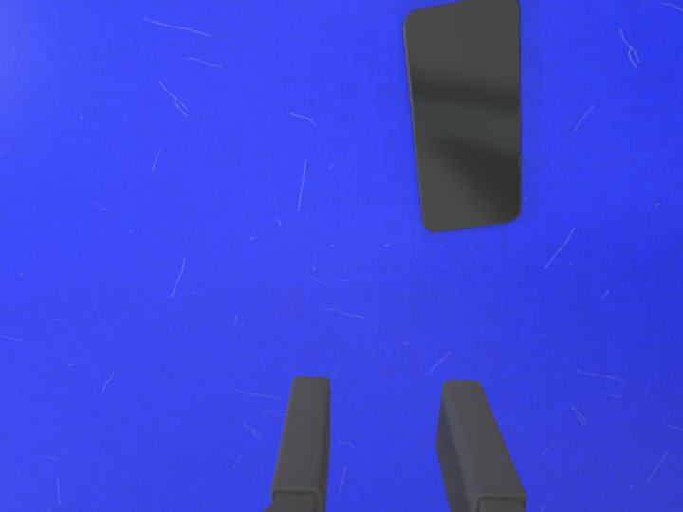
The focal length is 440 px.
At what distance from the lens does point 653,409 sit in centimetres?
42.4

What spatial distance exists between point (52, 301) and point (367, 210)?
298 millimetres

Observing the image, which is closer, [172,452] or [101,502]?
[172,452]

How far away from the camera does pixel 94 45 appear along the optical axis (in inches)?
12.43

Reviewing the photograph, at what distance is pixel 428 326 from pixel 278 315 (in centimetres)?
13.5

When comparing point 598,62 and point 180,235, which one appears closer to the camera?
point 598,62

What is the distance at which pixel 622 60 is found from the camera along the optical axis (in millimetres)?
307

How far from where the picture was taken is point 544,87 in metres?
0.316

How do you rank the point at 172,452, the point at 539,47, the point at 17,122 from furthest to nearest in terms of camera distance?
1. the point at 172,452
2. the point at 17,122
3. the point at 539,47

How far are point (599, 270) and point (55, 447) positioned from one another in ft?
1.859

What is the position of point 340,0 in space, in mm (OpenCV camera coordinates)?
(-1, -173, 299)

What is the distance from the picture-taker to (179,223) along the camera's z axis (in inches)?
14.45

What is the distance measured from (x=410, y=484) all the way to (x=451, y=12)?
44.6 cm

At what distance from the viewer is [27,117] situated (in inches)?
13.29

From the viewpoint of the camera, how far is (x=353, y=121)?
33.0cm

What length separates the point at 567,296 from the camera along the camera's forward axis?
0.380 metres

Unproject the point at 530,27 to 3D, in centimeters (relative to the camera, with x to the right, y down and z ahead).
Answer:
(12.9, -15.5, 30.1)
